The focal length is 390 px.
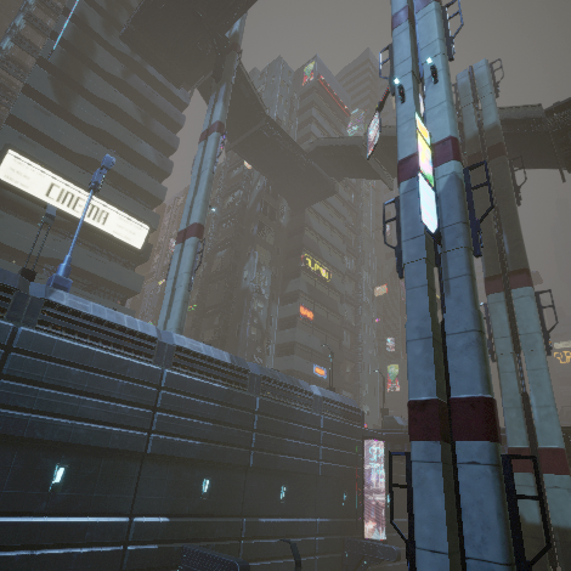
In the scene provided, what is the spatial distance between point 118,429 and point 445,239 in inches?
549

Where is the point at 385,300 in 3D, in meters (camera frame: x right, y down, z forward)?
(17.28, 2.77, 67.74)

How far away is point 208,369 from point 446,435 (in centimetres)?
1244

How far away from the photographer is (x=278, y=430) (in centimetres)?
2171

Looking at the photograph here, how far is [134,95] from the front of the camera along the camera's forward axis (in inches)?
1407

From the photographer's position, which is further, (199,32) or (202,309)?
(202,309)

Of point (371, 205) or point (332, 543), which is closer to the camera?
point (332, 543)

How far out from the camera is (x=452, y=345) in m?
10.9

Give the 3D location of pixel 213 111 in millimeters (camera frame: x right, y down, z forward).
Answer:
(-5604, -13346, 30630)

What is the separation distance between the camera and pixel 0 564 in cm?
1127

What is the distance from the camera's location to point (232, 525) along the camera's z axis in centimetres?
1782

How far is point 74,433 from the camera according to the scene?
544 inches

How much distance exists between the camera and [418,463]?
33.3ft

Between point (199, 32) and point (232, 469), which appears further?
point (199, 32)

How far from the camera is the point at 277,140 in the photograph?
129 feet

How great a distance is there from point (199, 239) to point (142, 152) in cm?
1460

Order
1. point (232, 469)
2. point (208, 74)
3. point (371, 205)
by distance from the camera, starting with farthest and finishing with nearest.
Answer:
1. point (371, 205)
2. point (208, 74)
3. point (232, 469)

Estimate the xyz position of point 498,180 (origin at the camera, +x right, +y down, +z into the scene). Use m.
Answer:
(12.78, -6.25, 24.10)

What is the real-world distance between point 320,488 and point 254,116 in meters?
32.2

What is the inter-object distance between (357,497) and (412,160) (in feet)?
73.2

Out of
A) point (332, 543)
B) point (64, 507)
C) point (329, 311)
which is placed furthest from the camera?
point (329, 311)

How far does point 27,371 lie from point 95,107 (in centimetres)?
2590

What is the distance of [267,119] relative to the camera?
125ft
